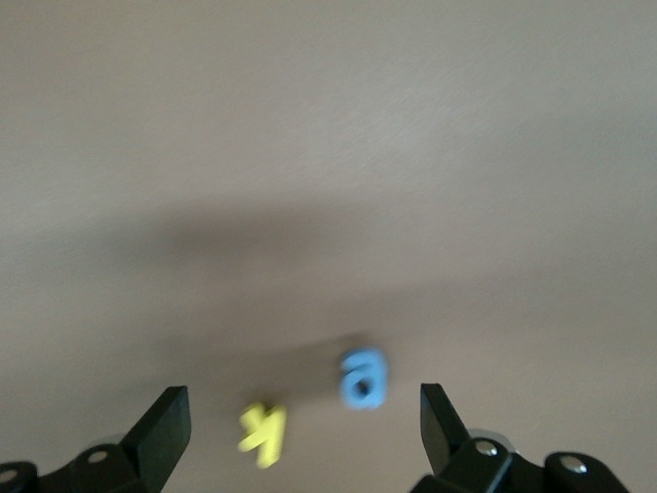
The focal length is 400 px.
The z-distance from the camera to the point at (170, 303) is 8.7 inches.
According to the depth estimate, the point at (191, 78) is 7.9 inches from the camera.
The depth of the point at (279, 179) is 8.4 inches.
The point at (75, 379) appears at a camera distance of 8.8 inches.
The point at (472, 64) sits 8.1 inches from the camera.
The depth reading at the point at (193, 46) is 7.8 inches.
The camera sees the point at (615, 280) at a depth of 9.1 inches.
